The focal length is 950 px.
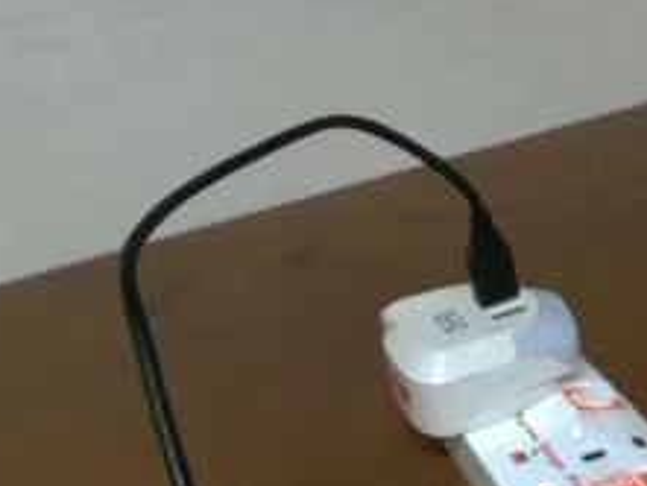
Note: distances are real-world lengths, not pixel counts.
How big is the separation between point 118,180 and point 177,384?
19.6cm

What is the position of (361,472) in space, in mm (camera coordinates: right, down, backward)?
(15, 92, -376)

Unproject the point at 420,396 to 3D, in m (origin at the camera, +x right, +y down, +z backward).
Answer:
(0.035, 0.056, -0.347)

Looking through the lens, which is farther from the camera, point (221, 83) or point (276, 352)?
point (221, 83)

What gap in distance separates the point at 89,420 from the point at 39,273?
0.644 feet

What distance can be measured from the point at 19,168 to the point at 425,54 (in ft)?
0.883

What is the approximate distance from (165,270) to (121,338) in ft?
0.261

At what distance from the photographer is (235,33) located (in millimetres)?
594

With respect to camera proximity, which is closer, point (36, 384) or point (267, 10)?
point (36, 384)

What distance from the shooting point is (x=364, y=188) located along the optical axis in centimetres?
63.8

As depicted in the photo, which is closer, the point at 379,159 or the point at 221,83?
the point at 221,83

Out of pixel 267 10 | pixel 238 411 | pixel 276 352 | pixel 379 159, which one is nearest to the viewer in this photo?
pixel 238 411

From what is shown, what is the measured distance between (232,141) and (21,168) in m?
0.134

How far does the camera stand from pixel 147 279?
0.576m

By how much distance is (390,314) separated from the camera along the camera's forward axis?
1.213 feet

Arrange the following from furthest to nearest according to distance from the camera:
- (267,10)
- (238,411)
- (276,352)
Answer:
(267,10)
(276,352)
(238,411)

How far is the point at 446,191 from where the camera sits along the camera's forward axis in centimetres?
60.8

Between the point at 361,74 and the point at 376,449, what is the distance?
30.4 cm

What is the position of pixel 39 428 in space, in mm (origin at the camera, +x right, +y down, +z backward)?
(-138, 90, -447)

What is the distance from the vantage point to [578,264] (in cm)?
50.2

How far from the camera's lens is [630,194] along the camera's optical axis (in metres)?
0.562

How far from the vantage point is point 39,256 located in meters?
0.616

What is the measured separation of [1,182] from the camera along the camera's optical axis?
23.32 inches
